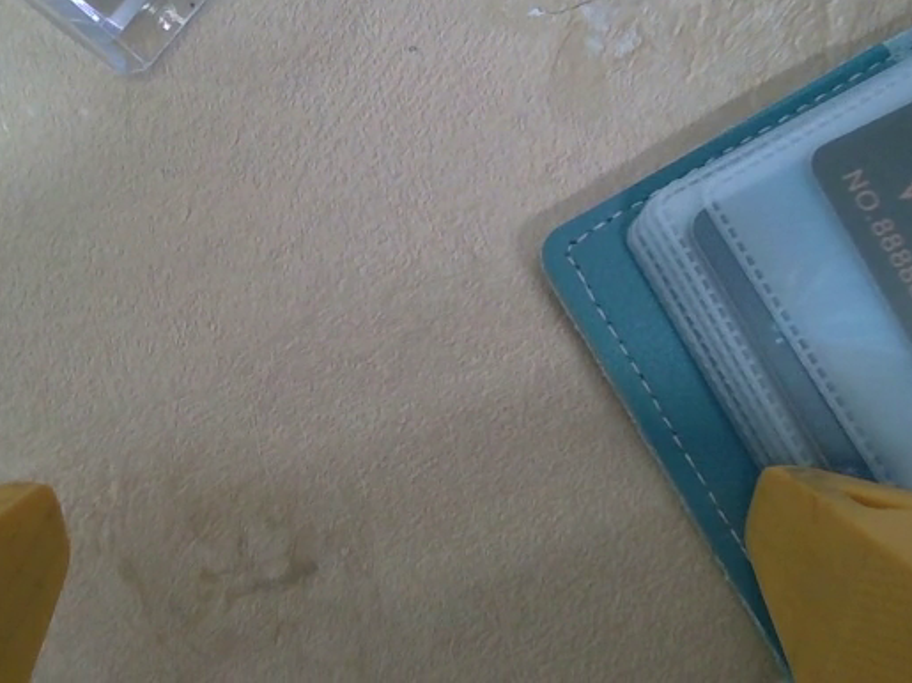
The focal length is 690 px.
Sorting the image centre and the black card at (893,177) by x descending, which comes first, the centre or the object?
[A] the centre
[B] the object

B

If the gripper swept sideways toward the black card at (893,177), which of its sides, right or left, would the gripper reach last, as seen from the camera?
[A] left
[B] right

B

